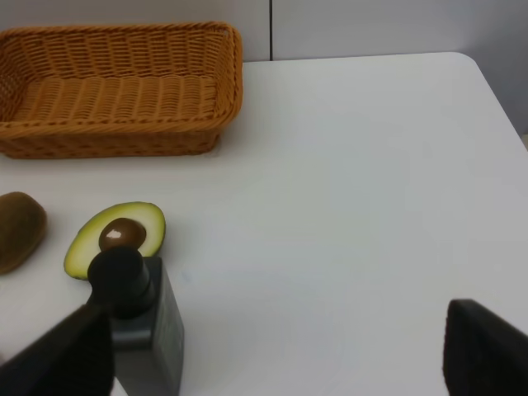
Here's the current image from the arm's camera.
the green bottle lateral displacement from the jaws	8 cm to the left
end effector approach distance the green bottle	15 cm
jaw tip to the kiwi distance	40 cm
